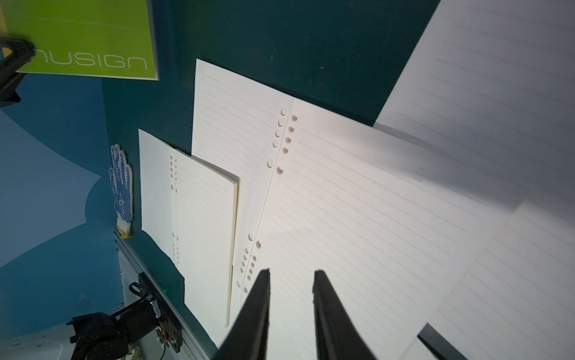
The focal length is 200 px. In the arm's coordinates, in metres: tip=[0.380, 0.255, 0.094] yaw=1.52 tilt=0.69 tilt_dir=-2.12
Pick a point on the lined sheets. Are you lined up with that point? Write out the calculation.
Lined sheets: pixel (358, 202)
Going straight down, the gripper lands at: (347, 230)
Offset right in the image ≈ 0.007 m
Offset up in the image ≈ 0.022 m
Image right, in the arm's axes = (cos(yaw), sin(yaw)) = (cos(1.52), sin(1.52)) = (0.051, 0.999)
Image up, in the arm's axes = (-sin(yaw), cos(yaw)) = (-0.999, 0.051)
Move = offset right × image right + offset up × image up = 0.007 × (0.051, 0.999) + 0.022 × (-0.999, 0.051) = (-0.022, 0.008) m
Goal = tip + move = (0.380, 0.255) + (-0.022, 0.008) = (0.358, 0.263) m
Distance to move = √((-0.022)² + 0.008²) = 0.023 m
Lined up (within 0.02 m)? 0.023 ≥ 0.02, so no
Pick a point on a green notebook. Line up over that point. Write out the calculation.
Green notebook: pixel (87, 37)
Going straight down, the gripper lands at: (347, 230)
Offset right in the image ≈ -0.278 m
Offset up in the image ≈ 0.169 m
Image right, in the arm's axes = (cos(yaw), sin(yaw)) = (cos(1.52), sin(1.52)) = (0.051, 0.999)
Image up, in the arm's axes = (-sin(yaw), cos(yaw)) = (-0.999, 0.051)
Move = offset right × image right + offset up × image up = -0.278 × (0.051, 0.999) + 0.169 × (-0.999, 0.051) = (-0.183, -0.269) m
Goal = tip + move = (0.380, 0.255) + (-0.183, -0.269) = (0.197, -0.014) m
Distance to move = √((-0.183)² + (-0.269)²) = 0.325 m
Already lined up (within 0.02 m)? 0.325 ≥ 0.02, so no
